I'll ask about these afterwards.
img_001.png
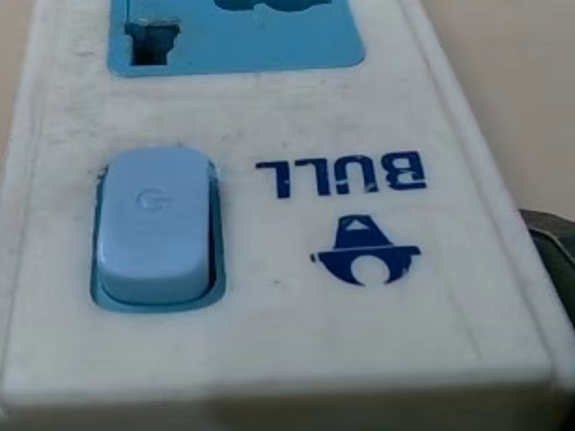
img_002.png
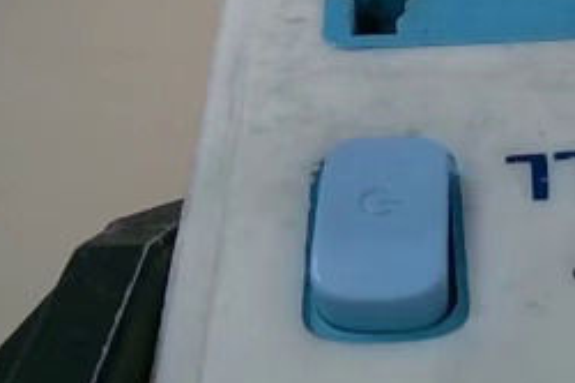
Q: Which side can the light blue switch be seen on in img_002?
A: right
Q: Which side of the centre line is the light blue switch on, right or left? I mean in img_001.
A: left
